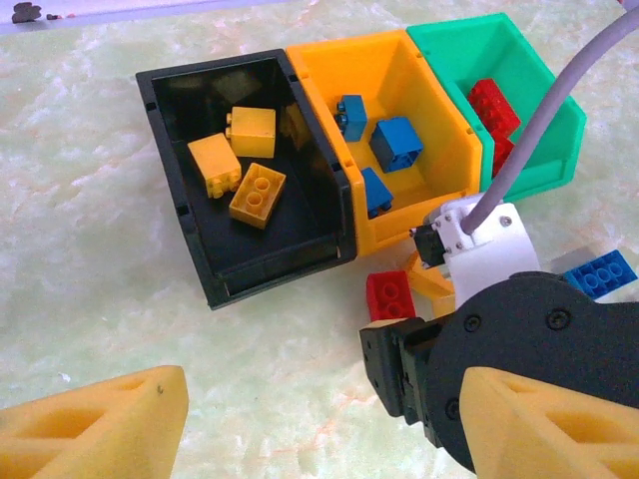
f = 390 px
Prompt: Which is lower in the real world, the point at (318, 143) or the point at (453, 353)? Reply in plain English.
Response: The point at (318, 143) is lower.

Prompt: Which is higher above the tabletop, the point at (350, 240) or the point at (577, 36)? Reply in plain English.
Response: It's the point at (350, 240).

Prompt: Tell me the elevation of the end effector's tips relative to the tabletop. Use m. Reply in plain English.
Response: The tips are 0.219 meters up.

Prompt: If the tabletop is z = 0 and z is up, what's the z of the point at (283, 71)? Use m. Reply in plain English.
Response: It's 0.078 meters up.

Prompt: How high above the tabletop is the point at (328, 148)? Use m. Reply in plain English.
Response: Its height is 0.078 meters.

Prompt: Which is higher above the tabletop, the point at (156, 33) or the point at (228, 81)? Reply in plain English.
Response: It's the point at (228, 81).

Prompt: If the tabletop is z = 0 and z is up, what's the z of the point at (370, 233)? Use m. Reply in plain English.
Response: It's 0.045 meters up.

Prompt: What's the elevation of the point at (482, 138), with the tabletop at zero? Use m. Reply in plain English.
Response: Its height is 0.080 meters.

